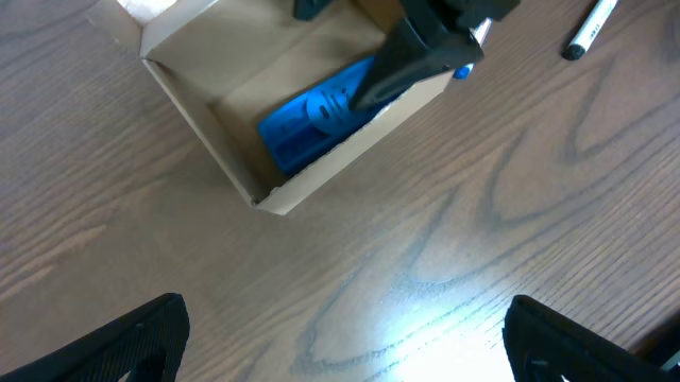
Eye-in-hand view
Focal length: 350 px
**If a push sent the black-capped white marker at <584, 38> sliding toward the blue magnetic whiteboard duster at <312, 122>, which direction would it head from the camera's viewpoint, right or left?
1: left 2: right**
1

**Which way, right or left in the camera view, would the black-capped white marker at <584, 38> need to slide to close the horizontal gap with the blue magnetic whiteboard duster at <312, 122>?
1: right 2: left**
2

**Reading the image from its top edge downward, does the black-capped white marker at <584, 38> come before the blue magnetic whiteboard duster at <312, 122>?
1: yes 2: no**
1

